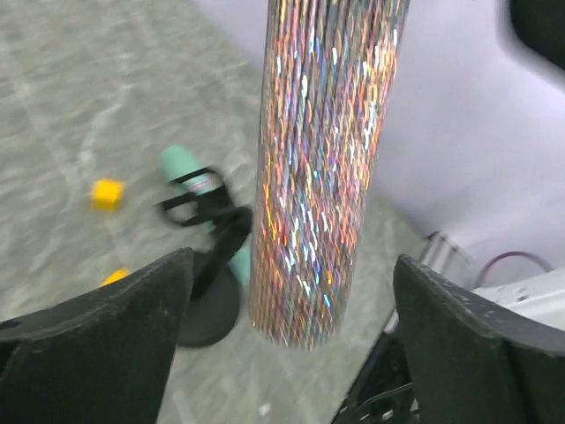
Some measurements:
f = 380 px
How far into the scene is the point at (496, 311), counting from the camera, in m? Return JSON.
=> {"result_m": 0.087}
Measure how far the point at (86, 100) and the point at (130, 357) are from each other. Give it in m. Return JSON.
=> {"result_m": 0.509}
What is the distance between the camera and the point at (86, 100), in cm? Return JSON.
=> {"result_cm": 52.1}
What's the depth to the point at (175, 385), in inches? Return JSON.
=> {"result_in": 15.3}
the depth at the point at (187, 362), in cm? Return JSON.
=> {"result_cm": 40.6}
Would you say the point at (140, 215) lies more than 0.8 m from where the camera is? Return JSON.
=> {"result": false}
